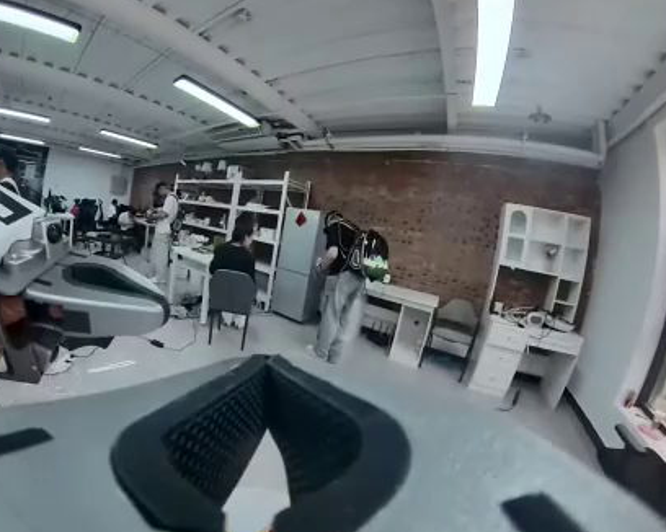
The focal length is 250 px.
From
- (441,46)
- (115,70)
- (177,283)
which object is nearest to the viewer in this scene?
(441,46)

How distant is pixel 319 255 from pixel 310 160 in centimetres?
163.2

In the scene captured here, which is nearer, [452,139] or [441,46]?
[441,46]

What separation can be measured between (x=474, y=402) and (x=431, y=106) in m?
3.091

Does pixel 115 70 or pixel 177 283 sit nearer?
pixel 115 70

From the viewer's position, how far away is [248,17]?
1304 millimetres

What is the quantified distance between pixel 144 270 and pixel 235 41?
414.1 cm

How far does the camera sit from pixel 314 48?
173.8 centimetres

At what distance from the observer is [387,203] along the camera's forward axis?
11.030ft

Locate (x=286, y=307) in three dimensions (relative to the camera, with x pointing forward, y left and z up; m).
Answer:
(3.388, 0.627, -0.585)

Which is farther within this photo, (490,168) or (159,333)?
(490,168)

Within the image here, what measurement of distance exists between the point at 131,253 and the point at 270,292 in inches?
161.76

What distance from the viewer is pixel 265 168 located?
13.661 ft

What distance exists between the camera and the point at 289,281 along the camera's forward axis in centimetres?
334.3

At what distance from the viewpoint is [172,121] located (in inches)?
135.75

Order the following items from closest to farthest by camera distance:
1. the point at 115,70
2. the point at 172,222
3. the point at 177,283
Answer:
1. the point at 115,70
2. the point at 172,222
3. the point at 177,283

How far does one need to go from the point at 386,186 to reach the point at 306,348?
2.321 metres

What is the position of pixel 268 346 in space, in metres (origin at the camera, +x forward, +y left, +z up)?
(2.538, 0.656, -0.875)

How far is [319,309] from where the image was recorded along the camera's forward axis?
3769 millimetres

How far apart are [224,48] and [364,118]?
2.039 meters

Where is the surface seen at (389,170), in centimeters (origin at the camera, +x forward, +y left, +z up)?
(331.0, -81.0, 128.3)

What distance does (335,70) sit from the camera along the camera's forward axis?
6.858 feet

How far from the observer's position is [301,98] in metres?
2.719
